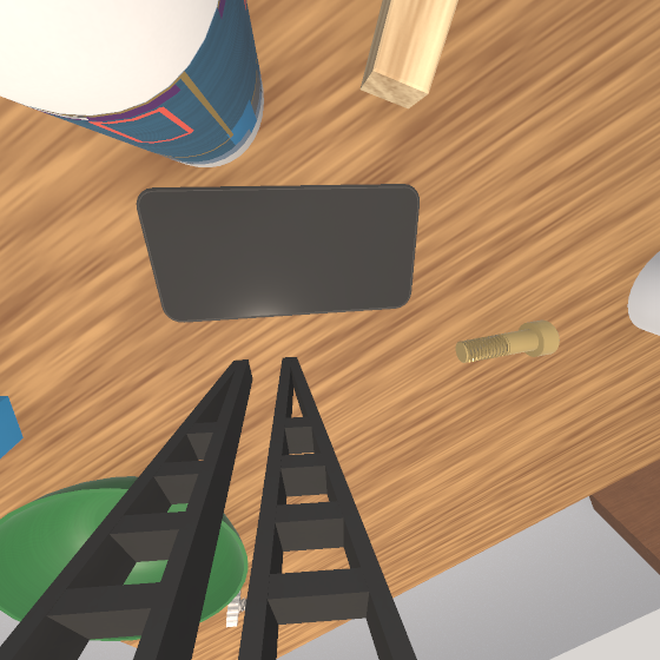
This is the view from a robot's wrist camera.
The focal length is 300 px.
The approach-axis offset between the TCP and the block near x=407, y=48 is 9.4 centimeters.
Measured at the fingertips, my distance to the phone near x=279, y=249 is 9.3 centimeters.
Horizontally, the point at x=611, y=132 is offset from the gripper to the right.
Aligning the TCP with the block near x=407, y=48 requires a shift to the right.
The side of the gripper that the point at x=22, y=133 is on is the left.
Along the gripper's pointing direction, the bolt near x=510, y=343 lies ahead of the fingertips by 8.3 centimeters.
